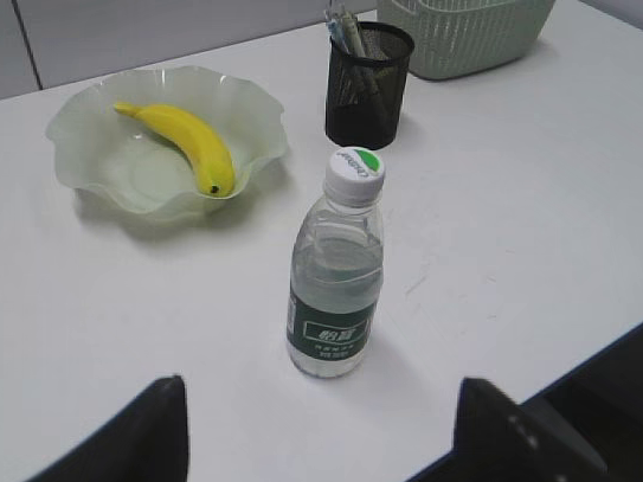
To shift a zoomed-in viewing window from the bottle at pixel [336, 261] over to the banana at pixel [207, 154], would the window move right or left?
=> left
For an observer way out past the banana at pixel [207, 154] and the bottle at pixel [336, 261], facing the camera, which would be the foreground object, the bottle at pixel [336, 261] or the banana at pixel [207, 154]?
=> the banana
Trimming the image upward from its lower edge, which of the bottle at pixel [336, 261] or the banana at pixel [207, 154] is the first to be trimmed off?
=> the bottle
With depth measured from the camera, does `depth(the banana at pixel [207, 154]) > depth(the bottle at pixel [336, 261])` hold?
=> yes
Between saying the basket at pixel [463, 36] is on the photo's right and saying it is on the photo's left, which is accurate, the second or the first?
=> the first
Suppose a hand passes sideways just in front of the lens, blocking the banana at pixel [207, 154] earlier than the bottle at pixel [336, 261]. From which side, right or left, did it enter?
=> left
